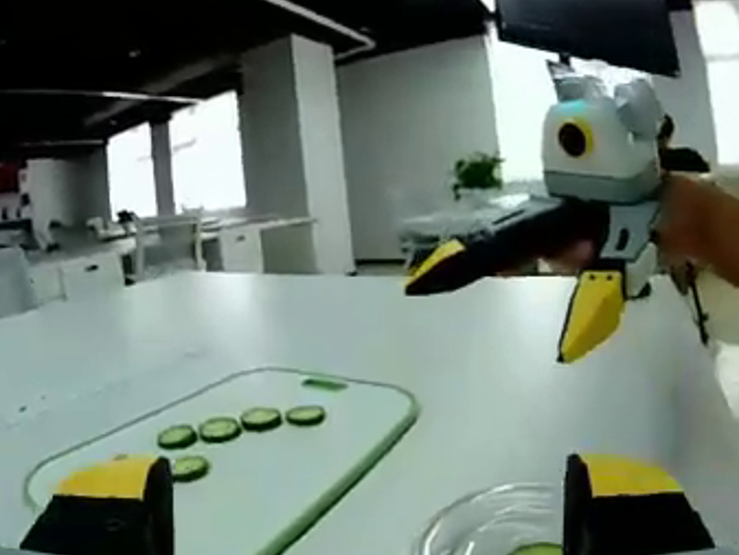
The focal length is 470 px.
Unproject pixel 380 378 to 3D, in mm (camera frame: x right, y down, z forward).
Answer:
(11, 98, 444)

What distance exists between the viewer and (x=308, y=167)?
14.775ft

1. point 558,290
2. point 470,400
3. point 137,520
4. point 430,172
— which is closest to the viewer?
point 137,520

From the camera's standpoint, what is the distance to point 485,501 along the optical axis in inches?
9.54

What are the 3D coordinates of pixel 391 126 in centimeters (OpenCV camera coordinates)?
(26.3, -178.3, 528.5)

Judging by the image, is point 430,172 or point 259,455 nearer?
point 259,455

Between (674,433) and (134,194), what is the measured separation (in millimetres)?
6501

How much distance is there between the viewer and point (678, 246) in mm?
279

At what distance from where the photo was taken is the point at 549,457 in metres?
0.274

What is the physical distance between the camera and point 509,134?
15.185 feet

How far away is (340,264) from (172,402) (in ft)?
14.853

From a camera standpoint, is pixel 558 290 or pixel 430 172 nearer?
pixel 558 290

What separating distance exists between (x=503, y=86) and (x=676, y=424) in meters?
4.961

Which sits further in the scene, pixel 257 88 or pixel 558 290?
pixel 257 88

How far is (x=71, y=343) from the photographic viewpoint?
60.3 cm

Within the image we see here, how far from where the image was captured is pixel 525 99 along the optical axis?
4467 millimetres

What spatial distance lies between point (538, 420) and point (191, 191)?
604.2 cm

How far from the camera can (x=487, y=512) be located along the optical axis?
232 millimetres

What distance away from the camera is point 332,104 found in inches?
189.33

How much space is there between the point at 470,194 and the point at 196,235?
5.724 feet

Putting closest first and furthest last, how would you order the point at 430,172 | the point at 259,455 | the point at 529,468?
1. the point at 529,468
2. the point at 259,455
3. the point at 430,172

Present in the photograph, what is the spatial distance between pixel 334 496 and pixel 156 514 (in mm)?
196

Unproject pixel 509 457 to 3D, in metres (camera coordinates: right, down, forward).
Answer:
(0.092, 0.121, 0.282)
